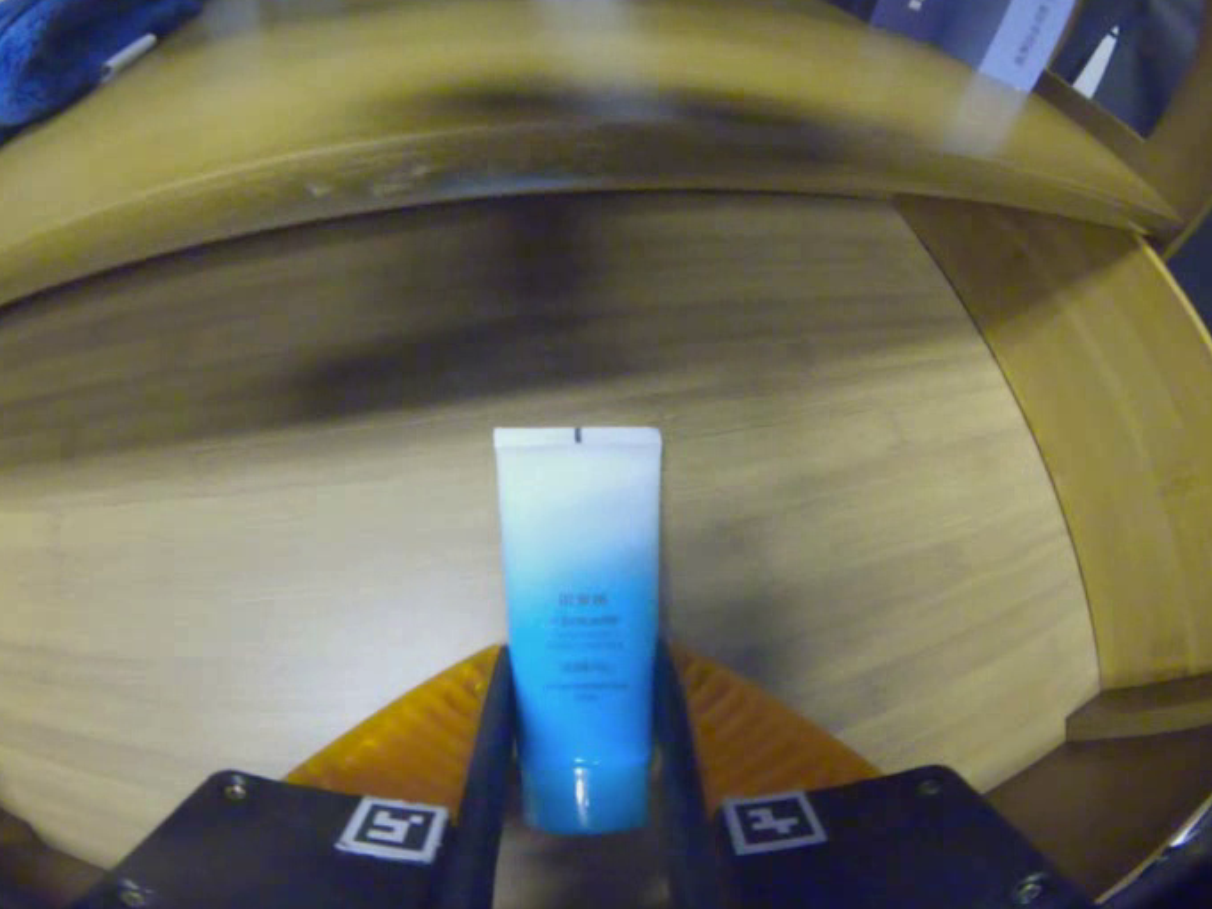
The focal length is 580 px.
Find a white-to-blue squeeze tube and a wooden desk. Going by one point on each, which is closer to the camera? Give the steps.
White-to-blue squeeze tube: pixel (577, 612), depth ≈ 12.9 cm
Wooden desk: pixel (431, 111), depth ≈ 8.3 cm
Comparison: 8.3 < 12.9
Answer: wooden desk
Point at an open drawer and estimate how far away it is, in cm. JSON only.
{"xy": [234, 559], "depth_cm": 16.0}
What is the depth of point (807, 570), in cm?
17.7
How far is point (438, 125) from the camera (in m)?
0.080
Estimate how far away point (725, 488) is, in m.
0.186
